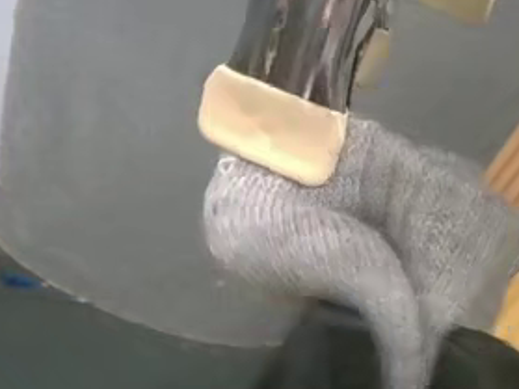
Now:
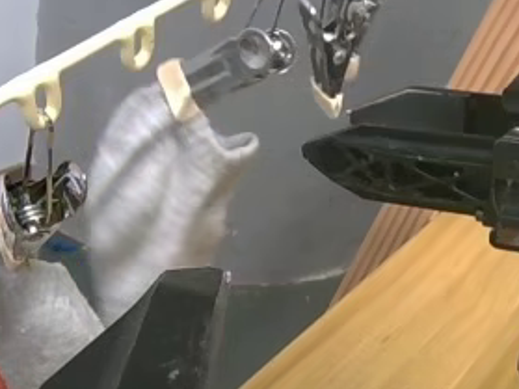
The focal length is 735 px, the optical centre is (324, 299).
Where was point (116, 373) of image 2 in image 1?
on the gripper
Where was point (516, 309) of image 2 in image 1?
out of view
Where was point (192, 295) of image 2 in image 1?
on the gripper
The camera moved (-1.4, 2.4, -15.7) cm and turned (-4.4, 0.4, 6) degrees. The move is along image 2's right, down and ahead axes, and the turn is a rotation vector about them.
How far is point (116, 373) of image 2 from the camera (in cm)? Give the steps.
In image 1: it moves with the camera, so can't triangulate
Depth ≈ 7.1 cm
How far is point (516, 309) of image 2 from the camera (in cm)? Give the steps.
In image 1: out of view, so can't triangulate
Depth ≈ 49.1 cm
